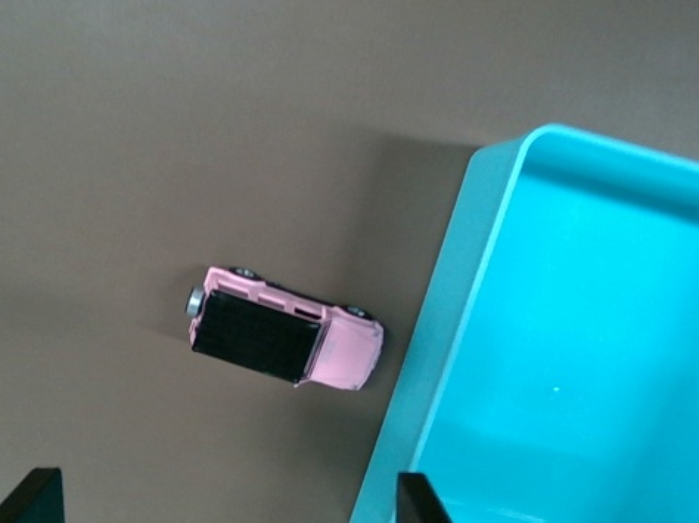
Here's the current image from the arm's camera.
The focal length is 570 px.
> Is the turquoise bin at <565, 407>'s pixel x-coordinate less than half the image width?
no
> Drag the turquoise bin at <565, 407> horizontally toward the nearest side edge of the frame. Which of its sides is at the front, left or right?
right
